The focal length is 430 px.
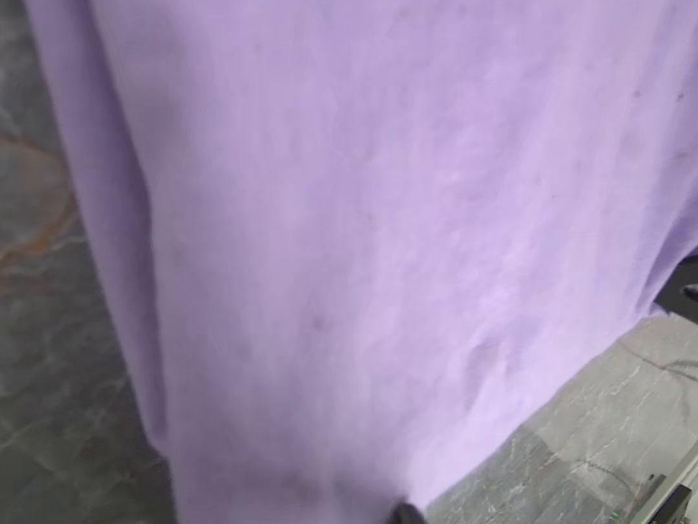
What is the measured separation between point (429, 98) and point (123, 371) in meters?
0.066

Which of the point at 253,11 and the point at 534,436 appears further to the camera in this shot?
the point at 534,436

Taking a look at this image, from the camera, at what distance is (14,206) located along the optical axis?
5.6 cm

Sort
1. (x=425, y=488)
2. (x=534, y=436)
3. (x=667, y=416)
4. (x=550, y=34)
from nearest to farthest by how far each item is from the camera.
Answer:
(x=550, y=34) < (x=425, y=488) < (x=534, y=436) < (x=667, y=416)

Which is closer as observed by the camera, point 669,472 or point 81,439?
point 81,439

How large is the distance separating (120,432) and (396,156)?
2.61 inches

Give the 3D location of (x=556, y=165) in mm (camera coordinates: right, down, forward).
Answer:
(40, -17, 92)

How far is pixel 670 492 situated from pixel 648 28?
50.9cm

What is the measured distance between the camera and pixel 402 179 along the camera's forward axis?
68 mm

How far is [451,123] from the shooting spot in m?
0.070

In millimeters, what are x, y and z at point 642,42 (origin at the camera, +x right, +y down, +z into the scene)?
(60, -43, 101)

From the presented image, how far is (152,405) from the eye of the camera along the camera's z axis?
0.229 feet

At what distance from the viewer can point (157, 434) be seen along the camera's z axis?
0.072 metres

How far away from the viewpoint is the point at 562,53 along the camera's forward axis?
8.2 centimetres

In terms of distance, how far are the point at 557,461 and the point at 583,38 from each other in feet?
0.688

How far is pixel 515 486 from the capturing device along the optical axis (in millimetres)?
206

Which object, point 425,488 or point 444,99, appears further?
point 425,488

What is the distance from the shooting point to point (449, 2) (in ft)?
0.209

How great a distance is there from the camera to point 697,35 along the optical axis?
117 millimetres

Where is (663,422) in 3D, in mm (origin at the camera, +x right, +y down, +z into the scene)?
(244, 119, 366)

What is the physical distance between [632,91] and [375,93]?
73 mm

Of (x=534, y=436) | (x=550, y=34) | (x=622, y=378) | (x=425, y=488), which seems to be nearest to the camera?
(x=550, y=34)

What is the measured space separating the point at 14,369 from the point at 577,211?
0.113 meters
